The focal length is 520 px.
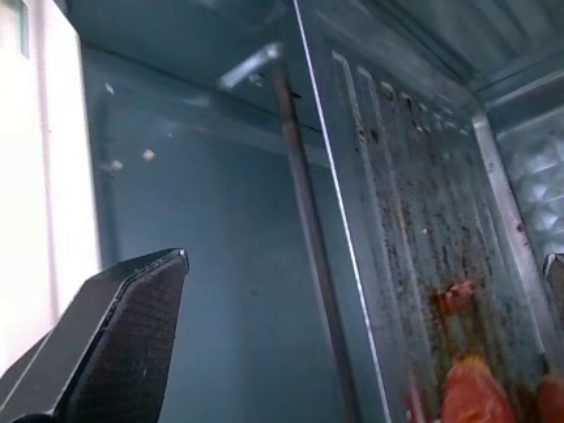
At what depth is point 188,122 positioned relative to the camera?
0.218 m

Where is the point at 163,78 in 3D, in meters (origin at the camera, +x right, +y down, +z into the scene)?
(-0.043, -0.049, 0.193)

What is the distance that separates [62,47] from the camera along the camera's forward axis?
16.1 cm

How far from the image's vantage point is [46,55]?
161 mm

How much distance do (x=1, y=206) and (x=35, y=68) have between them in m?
0.043

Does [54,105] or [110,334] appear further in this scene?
[54,105]

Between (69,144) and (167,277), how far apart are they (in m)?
0.085

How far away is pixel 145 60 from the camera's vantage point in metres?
0.182

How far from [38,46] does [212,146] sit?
0.283 feet

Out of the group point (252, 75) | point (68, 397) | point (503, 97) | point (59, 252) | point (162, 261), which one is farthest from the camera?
point (503, 97)

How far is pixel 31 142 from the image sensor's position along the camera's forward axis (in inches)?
5.99

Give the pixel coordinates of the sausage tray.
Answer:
(424, 251)

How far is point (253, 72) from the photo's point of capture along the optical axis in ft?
0.659

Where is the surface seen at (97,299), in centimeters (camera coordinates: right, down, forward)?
(-2.6, 1.3, 7.4)

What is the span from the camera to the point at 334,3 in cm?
18.0

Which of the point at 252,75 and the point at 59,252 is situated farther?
the point at 252,75

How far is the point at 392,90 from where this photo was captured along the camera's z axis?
207 mm
